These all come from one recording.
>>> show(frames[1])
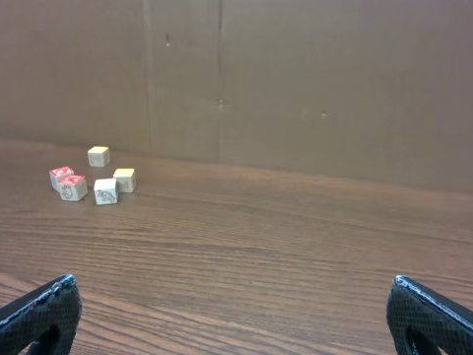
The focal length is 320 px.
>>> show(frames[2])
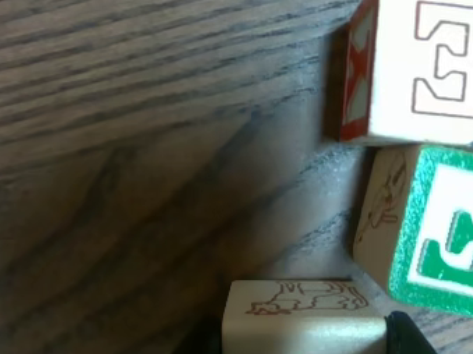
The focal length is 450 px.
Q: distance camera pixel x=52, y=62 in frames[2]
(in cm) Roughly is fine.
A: 11 cm.
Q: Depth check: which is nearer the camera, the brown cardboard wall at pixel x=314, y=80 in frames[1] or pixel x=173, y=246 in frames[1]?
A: Pixel x=173, y=246 in frames[1].
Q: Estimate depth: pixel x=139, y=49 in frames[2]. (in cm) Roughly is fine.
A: 11 cm.
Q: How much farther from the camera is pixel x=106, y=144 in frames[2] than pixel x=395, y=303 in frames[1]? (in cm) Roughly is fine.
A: 2 cm.
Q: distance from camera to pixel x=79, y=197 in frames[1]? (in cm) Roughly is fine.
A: 50 cm.
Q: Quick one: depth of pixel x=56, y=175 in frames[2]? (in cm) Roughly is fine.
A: 11 cm.
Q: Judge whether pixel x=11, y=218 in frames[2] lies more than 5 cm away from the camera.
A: Yes.
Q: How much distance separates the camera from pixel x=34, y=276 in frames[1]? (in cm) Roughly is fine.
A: 35 cm.
